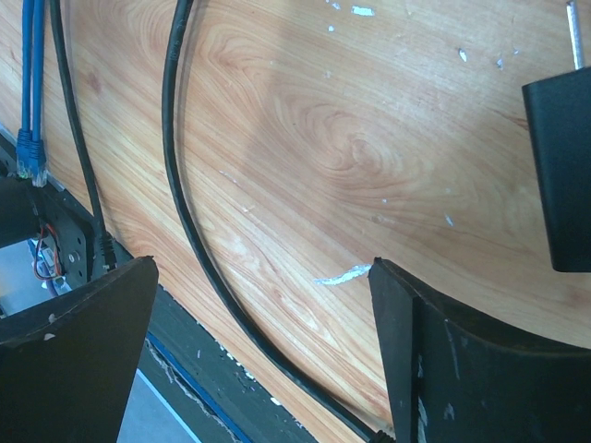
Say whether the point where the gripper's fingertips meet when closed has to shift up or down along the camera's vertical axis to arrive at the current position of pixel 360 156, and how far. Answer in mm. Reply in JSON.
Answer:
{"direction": "up", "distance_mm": 43}

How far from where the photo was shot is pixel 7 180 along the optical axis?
35.0 centimetres

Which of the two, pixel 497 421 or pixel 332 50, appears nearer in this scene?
pixel 497 421

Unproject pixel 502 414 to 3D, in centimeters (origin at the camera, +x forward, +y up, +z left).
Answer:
(6.3, -3.0, -3.2)

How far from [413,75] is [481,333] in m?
0.090

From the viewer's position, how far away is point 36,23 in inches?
10.69

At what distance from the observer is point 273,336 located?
0.225 meters

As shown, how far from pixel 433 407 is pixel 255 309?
0.148 metres

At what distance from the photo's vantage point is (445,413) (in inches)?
3.28

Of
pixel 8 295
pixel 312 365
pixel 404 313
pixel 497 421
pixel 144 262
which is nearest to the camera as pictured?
pixel 497 421

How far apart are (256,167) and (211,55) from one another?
0.057 meters

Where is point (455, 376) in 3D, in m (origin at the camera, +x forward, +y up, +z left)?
(0.079, -0.030, -0.031)

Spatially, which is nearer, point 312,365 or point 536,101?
point 536,101

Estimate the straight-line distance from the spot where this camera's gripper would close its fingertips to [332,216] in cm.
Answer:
4.3

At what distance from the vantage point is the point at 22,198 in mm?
347

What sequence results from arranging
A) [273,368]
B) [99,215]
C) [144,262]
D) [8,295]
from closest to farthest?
[144,262] < [273,368] < [99,215] < [8,295]

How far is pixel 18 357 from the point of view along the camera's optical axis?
6.8 cm

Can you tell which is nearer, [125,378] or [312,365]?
[125,378]

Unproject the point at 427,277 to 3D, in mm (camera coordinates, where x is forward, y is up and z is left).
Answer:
(156, -21, -50)

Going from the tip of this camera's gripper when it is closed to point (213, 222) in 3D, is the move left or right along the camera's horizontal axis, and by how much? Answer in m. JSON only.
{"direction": "left", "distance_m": 0.033}

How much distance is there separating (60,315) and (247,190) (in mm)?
123

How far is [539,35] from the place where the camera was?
0.111 meters

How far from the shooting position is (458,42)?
0.405ft

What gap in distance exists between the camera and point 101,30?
233mm

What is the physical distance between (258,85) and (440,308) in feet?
0.409

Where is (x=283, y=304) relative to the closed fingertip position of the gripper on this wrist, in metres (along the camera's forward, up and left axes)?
(0.062, -0.027, -0.007)

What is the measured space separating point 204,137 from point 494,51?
0.454 ft
